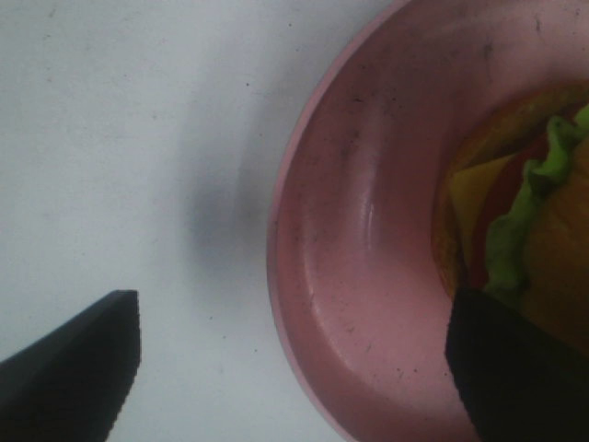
To be aimed dead at the burger seen at column 539, row 213, I should move in my camera view up.
In the pointing direction, the distance still to close between the jaws and the round pink plate seen at column 351, row 258 is 6.4 cm.
In this image, the round pink plate seen at column 351, row 258 sits on the gripper's right.
